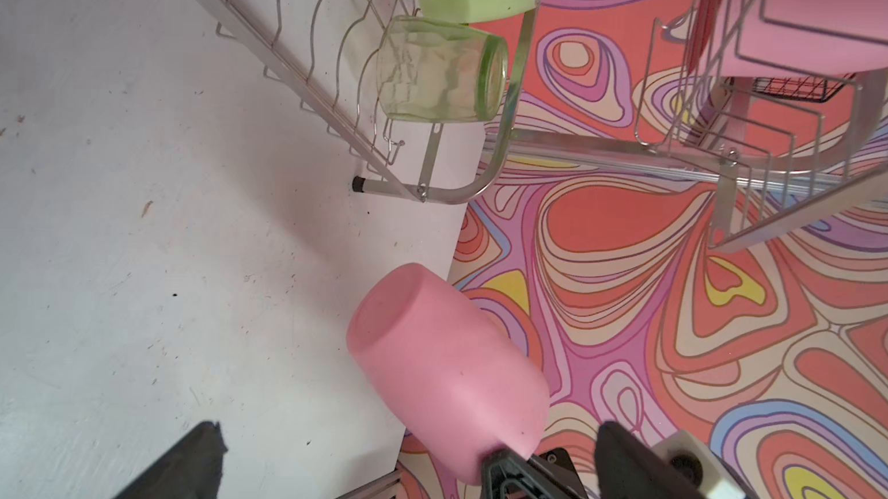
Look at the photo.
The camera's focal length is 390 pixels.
If a gradient fades the image to black at its bottom edge, which of the pink cup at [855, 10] or the pink tumbler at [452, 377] would be dimmed more?
(a) the pink cup
(b) the pink tumbler
(b) the pink tumbler
Is the pink tumbler's pixel column index in the image higher than the pink cup's?
(a) yes
(b) no
(b) no
To drag the pink tumbler away from the pink cup, should I pull it leftward in the picture?
(a) yes
(b) no
(a) yes
In a y-up frame laid over the photo, is the y component of the offset vector from the pink cup toward the pink tumbler negative or positive?
(a) negative
(b) positive
(a) negative
